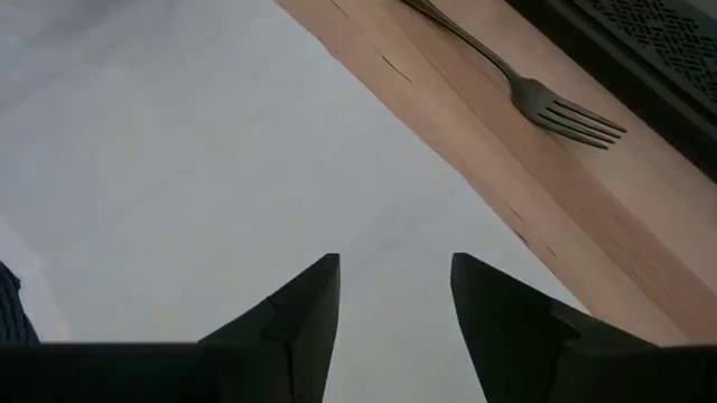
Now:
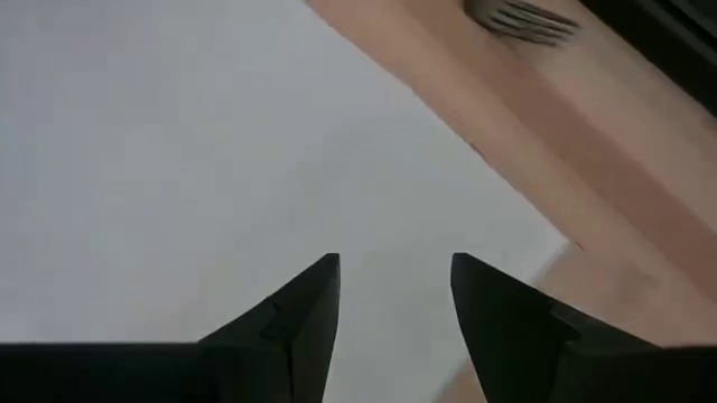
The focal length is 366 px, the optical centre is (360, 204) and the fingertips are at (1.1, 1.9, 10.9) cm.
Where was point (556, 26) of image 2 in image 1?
[604, 129]
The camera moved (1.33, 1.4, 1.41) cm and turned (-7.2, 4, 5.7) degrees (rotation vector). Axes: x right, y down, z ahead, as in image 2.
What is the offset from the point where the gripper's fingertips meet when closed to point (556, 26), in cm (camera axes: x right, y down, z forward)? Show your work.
In image 1: (604, 129)
Lens distortion: small
Without the rotation = (604, 129) rotated by (7.2, -4, -5.7) degrees = (566, 61)
Shift in y = 61 - 26 = 35 px
Pixels from centre = 61 - 204 = -143 px
Depth = (focal length * move down - pixels from centre * move ahead) / shift = (366 * 1.4 - (-143) * 1.41) / 35 = (512.4 - (-201.63)) / 35 = 714.03 / 35 = 20.4 cm
Right of the camera ~ 11.1 cm
Down from the camera ~ -10.1 cm
From the fingertips = (right, down, depth) - fingertips = (11.1, -10.1, 20.4) - (1.1, 1.9, 10.9) = (10.0, -12.0, 9.5) cm
Between the fingers? no
